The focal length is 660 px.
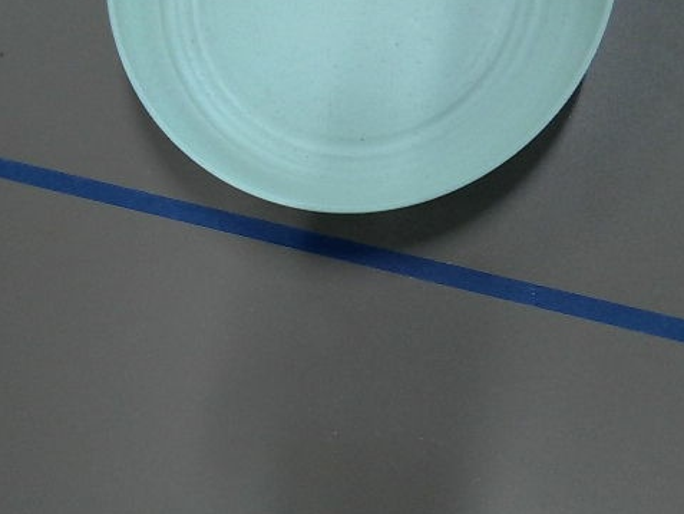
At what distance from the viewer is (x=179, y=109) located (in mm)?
313

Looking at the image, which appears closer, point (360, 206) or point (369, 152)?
point (360, 206)

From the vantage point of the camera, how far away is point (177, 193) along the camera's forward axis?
332mm

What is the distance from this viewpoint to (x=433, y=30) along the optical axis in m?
0.313

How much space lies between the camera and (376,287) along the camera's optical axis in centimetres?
31.2

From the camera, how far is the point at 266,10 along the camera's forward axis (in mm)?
326

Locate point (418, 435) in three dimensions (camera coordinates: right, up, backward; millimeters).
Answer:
(35, -83, -304)

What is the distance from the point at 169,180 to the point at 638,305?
0.230 metres

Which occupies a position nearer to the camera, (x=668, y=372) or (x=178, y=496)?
(x=668, y=372)

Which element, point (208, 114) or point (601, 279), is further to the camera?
point (208, 114)

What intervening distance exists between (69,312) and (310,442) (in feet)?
0.452

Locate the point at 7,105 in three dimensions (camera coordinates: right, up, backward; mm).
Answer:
(-172, 78, -350)

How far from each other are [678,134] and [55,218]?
0.992 ft

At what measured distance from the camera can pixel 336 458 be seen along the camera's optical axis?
30.9cm

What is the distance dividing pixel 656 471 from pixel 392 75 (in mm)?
216

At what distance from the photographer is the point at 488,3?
1.016 feet

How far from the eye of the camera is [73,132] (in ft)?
1.125

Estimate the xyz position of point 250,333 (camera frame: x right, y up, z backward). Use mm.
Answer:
(-44, -37, -320)

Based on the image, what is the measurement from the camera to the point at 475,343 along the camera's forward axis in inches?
11.91

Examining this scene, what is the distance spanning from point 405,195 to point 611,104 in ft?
0.347

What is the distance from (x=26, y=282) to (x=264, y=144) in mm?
142
